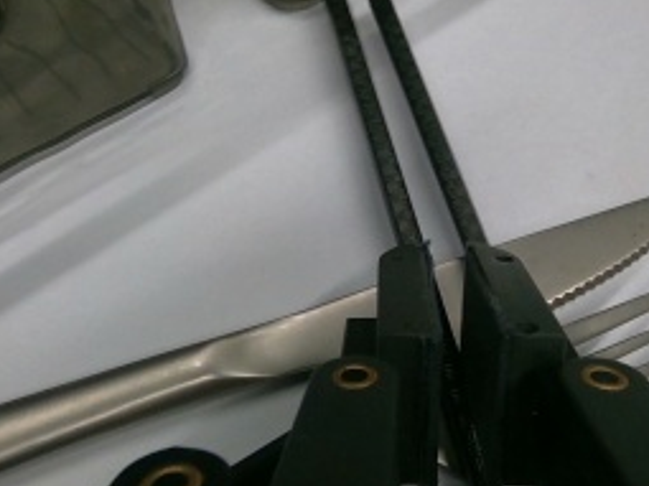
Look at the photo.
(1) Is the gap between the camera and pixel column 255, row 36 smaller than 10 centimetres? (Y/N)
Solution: N
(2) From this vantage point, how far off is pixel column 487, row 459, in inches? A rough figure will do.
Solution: 3 inches
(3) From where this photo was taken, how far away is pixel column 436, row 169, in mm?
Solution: 133 millimetres
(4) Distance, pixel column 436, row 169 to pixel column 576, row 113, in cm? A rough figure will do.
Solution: 5 centimetres
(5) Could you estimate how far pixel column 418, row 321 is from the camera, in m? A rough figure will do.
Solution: 0.08 metres
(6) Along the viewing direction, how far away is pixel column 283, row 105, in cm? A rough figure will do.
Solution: 15 centimetres
